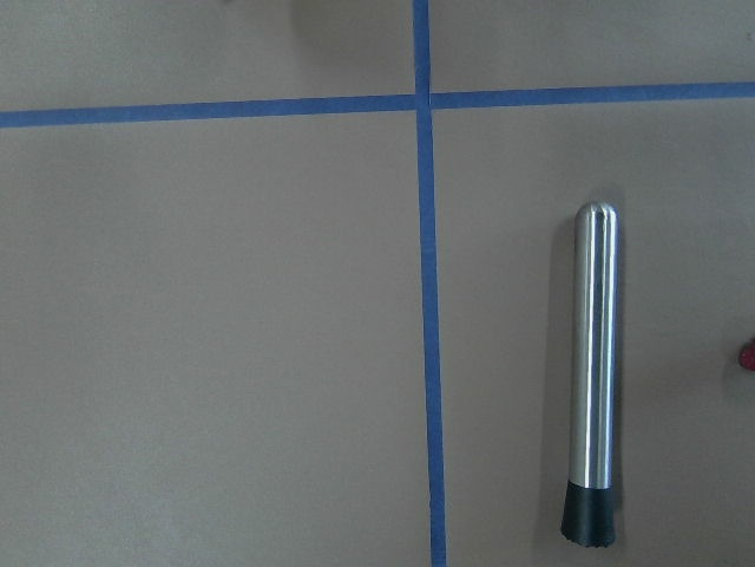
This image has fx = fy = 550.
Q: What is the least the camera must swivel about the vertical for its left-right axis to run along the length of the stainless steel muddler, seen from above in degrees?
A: 88°
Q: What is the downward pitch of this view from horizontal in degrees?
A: 87°
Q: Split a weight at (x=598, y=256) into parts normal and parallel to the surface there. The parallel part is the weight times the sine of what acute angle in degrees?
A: 5°
